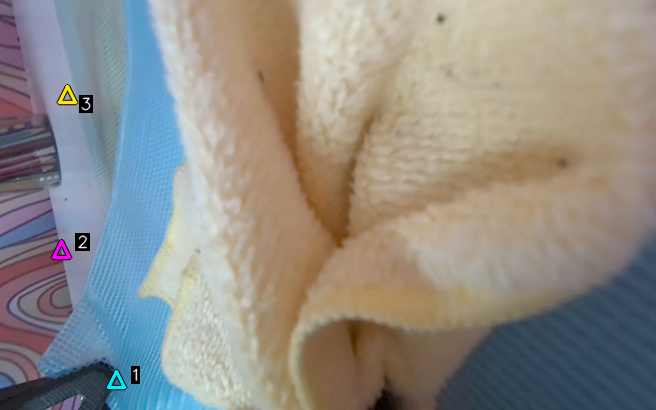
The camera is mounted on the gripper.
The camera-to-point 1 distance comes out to 22.8 centimeters.
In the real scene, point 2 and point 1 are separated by 40.3 centimeters, point to point.
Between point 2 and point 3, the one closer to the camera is point 3.
